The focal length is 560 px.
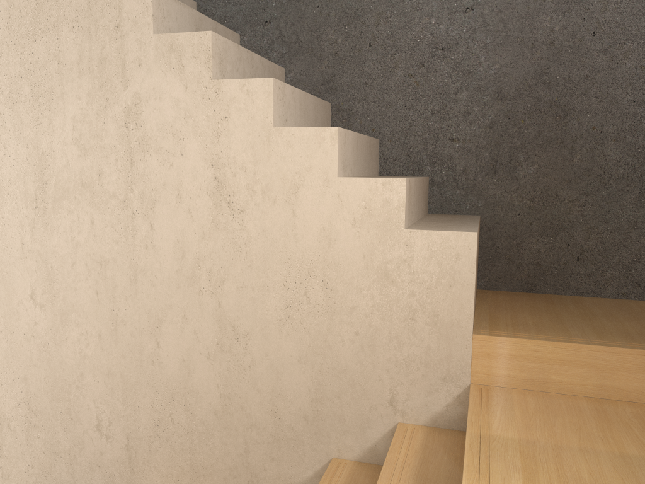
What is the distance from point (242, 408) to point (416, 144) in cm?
146

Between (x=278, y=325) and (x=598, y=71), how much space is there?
178 cm

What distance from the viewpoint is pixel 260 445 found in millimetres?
2251

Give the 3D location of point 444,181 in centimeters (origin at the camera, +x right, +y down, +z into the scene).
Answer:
(59, -29, 271)

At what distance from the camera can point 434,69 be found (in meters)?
2.66

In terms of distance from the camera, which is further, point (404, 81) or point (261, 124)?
point (404, 81)

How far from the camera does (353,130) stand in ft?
9.19

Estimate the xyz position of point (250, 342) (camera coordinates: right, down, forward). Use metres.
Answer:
(-0.29, 0.40, 2.21)

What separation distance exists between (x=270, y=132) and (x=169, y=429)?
1.32 m

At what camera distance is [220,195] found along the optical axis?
7.12 ft

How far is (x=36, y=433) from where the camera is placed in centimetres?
258

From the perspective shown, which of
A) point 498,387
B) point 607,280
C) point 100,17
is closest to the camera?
point 498,387

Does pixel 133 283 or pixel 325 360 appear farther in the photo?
pixel 133 283

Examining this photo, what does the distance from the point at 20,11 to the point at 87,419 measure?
1.77 m

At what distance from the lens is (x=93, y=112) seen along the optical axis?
7.51ft

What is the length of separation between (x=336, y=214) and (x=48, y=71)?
4.49 ft

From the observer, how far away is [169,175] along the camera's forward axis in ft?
7.29

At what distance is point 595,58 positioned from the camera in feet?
8.08

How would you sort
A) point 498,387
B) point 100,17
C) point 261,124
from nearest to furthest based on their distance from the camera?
point 498,387, point 261,124, point 100,17

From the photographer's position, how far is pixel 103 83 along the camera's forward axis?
2260 mm

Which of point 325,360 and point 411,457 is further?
point 325,360

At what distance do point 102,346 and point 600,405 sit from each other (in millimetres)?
1946

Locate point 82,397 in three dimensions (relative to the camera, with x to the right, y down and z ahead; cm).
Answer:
(-106, 69, 247)
